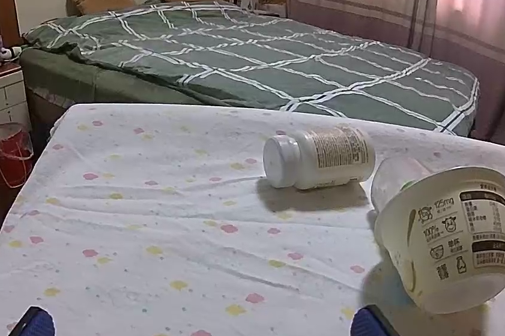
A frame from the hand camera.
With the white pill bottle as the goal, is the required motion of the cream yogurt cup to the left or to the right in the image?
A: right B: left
B
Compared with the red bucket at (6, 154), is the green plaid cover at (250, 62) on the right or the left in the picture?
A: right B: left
A
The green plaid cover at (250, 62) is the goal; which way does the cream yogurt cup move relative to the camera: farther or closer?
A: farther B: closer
A
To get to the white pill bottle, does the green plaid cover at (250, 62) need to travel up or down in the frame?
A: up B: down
B
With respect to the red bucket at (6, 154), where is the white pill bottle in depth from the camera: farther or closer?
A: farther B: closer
B
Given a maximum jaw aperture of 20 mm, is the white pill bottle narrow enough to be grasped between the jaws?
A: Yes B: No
B
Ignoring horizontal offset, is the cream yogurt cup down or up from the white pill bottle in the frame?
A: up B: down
B
